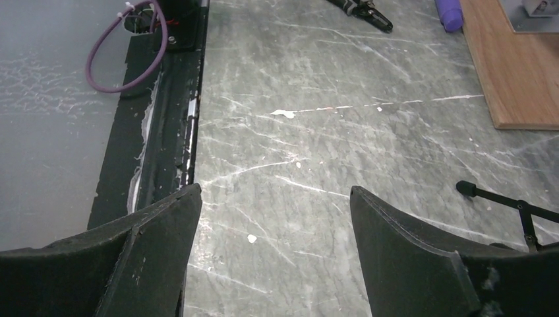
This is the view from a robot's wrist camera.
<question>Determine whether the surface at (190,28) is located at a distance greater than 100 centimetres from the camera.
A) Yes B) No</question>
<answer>B</answer>
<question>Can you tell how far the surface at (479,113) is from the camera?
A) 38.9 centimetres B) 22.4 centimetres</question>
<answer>A</answer>
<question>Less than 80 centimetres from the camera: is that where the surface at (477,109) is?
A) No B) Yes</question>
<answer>B</answer>
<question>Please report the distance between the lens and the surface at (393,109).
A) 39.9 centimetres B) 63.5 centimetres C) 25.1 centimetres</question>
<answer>A</answer>
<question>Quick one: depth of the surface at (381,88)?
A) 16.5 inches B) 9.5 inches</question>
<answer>A</answer>
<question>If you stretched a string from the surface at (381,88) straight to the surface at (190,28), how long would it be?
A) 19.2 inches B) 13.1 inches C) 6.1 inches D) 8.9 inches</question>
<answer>B</answer>
